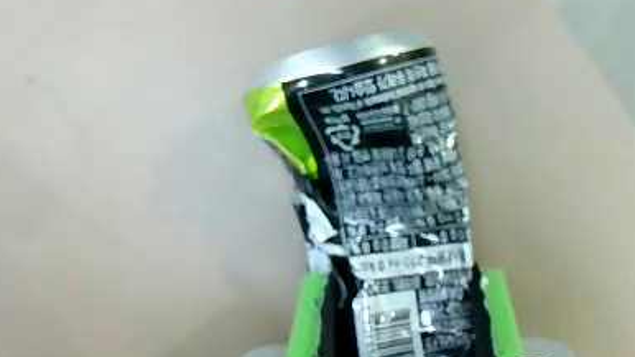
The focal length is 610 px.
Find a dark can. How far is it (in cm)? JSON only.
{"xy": [354, 114], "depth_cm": 13.6}
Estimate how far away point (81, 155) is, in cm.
17.7
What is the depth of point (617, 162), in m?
0.192
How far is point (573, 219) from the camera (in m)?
0.191
